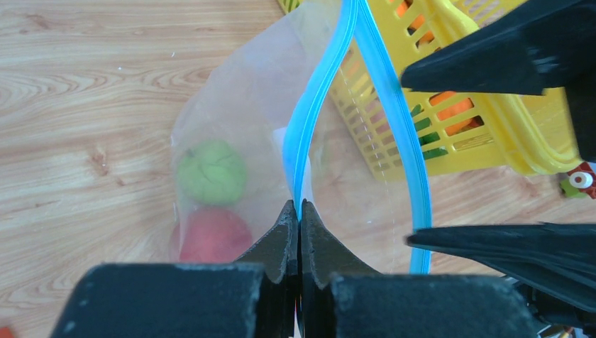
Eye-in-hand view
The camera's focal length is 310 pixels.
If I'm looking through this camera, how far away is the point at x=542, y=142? From the lens, the point at x=542, y=142 is about 0.194 meters away.
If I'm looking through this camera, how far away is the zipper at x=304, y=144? From the lens, the zipper at x=304, y=144 is about 0.133 meters away.
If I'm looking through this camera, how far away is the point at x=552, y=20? From the lens, the point at x=552, y=20 is about 0.104 meters away.
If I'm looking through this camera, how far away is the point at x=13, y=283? From the lens, the point at x=13, y=283 is about 0.290 meters away.
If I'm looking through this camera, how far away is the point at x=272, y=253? From the lens, the point at x=272, y=253 is about 0.085 meters away.
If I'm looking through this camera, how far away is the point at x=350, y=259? From the lens, the point at x=350, y=259 is about 0.082 meters away.
